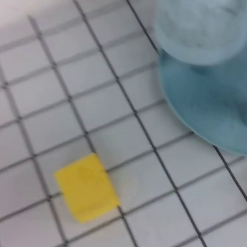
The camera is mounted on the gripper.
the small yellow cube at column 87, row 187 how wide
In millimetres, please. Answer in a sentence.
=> A grasp on the small yellow cube at column 87, row 187 requires a jaw opening of about 35 mm.
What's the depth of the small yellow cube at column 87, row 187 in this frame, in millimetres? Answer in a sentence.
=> In this image, the depth of the small yellow cube at column 87, row 187 is roughly 288 mm.
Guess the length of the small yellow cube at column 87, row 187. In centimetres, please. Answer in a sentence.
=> At its longest, the small yellow cube at column 87, row 187 measures roughly 5.0 cm.
